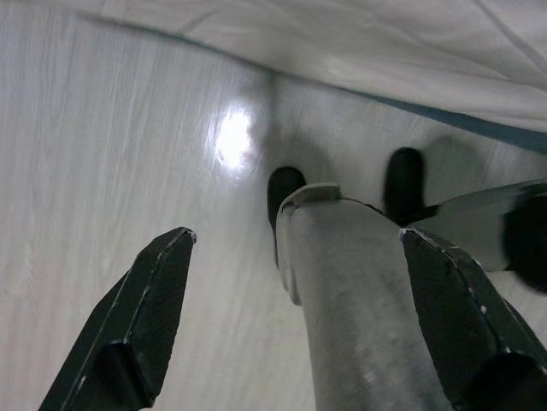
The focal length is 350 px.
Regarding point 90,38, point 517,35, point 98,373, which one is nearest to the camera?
point 98,373

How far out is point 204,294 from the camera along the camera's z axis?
0.632 meters

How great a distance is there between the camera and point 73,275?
612mm

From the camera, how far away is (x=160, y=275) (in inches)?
3.23

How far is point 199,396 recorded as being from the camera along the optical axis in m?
0.669

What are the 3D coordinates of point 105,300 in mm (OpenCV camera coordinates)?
(-37, 21, 75)

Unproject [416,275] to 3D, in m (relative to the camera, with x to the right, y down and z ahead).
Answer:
(0.042, 0.021, 0.103)

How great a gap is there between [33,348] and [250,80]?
621 millimetres

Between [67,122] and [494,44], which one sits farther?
[67,122]

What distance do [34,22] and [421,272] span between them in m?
0.665

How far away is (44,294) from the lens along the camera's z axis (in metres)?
0.615

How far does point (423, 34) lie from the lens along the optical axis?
0.207 m

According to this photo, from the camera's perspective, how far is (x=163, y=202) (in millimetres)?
593

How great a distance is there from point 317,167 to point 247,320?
0.311 metres

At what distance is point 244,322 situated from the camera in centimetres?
64.6

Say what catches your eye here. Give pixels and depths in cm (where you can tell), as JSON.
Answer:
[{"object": "pale wood-grain floor", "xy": [111, 153], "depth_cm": 57.1}, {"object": "bedding", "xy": [358, 43]}]

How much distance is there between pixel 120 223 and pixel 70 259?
0.374 ft

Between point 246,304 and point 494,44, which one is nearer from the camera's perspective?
point 494,44
